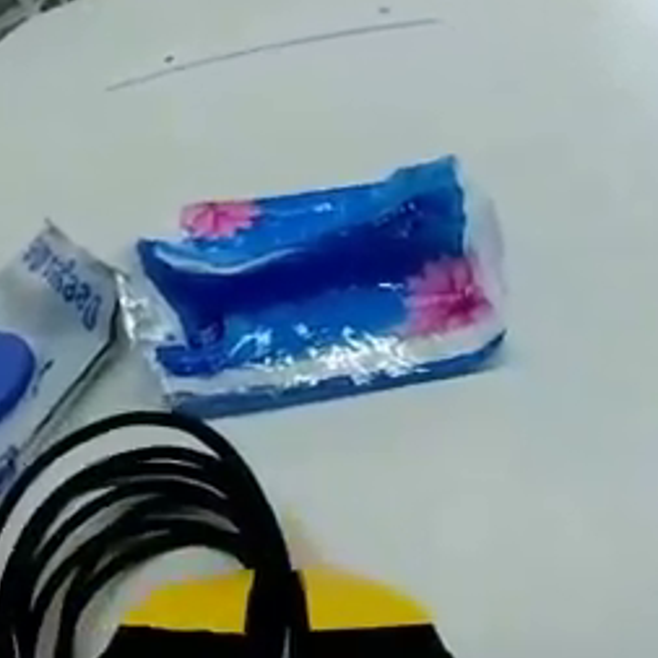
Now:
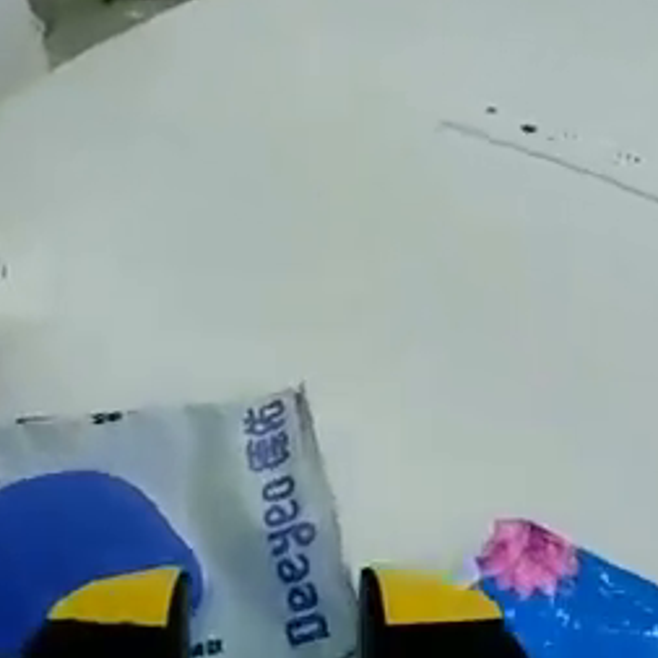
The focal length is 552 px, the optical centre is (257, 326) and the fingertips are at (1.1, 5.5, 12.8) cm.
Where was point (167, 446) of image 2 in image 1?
out of view
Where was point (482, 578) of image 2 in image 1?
[191, 237]
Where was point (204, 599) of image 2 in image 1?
[36, 353]
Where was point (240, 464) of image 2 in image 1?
[27, 276]
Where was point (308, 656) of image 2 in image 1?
[98, 325]
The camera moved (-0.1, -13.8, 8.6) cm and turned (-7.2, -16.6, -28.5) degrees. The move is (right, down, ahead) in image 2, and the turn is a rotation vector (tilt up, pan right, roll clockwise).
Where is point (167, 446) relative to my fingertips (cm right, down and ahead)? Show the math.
In image 1: out of view, so can't triangulate
Estimated depth ≈ 20.0 cm
Right of the camera ≈ -3.3 cm
Down from the camera ≈ 4.5 cm
From the fingertips = (right, down, depth) − fingertips = (-3.3, 4.5, 20.0) − (1.1, 5.5, 12.8) = (-4.4, -1.0, 7.2) cm
Between the fingers? no
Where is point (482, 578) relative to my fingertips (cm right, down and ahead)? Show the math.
In image 1: (191, 237)
Lens distortion: too large to triangulate
Estimated depth ≈ 14.8 cm
Right of the camera ≈ 7.0 cm
Down from the camera ≈ 7.8 cm
From the fingertips = (right, down, depth) − fingertips = (7.0, 7.8, 14.8) − (1.1, 5.5, 12.8) = (5.9, 2.3, 2.0) cm
Between the fingers? no
